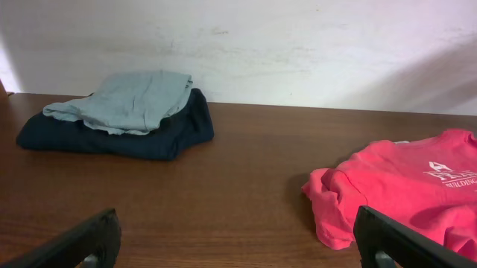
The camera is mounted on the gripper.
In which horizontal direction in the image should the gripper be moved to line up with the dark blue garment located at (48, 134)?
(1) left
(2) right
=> (1)
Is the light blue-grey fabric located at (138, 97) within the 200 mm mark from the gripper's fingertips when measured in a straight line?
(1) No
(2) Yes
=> (1)
